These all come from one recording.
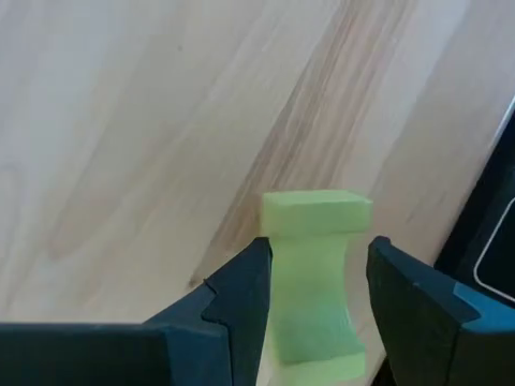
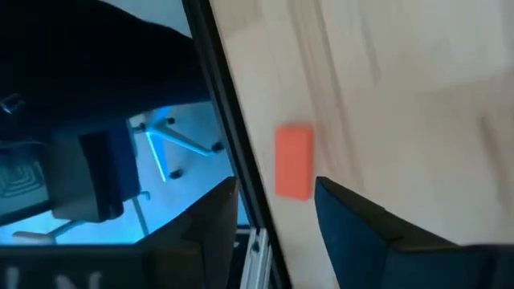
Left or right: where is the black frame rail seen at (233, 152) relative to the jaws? Left.
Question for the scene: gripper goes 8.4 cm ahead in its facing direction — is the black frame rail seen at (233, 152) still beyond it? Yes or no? Yes.
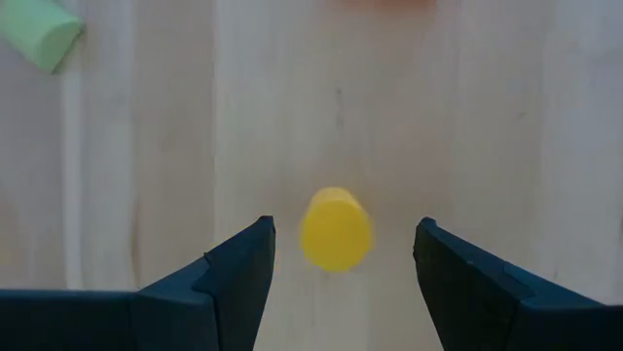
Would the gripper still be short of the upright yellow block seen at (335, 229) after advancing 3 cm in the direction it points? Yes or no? No.
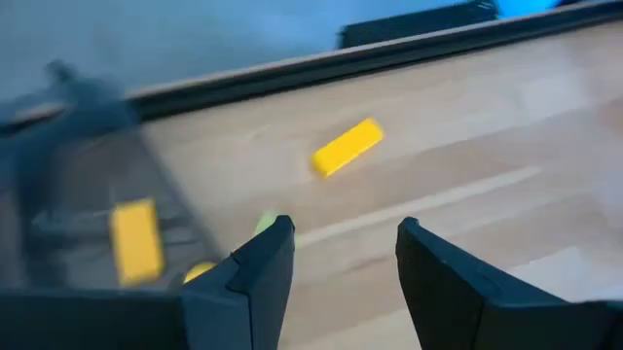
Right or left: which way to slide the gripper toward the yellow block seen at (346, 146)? Right.
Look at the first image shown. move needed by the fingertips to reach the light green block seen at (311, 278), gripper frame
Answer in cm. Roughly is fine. Left: 0 cm / down: 1 cm / forward: 0 cm.
